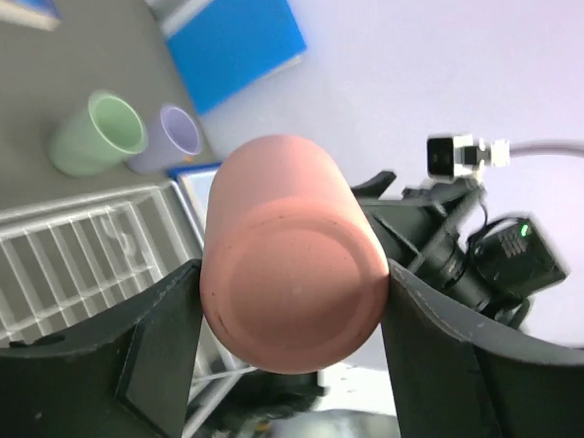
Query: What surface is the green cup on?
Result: A dark grey surface
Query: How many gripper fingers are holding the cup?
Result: Two gripper fingers are holding it.
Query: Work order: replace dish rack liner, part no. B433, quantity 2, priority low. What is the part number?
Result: B433
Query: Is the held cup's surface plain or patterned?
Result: Plain
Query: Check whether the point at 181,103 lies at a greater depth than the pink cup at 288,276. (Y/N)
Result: Y
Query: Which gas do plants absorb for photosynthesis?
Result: Carbon dioxide
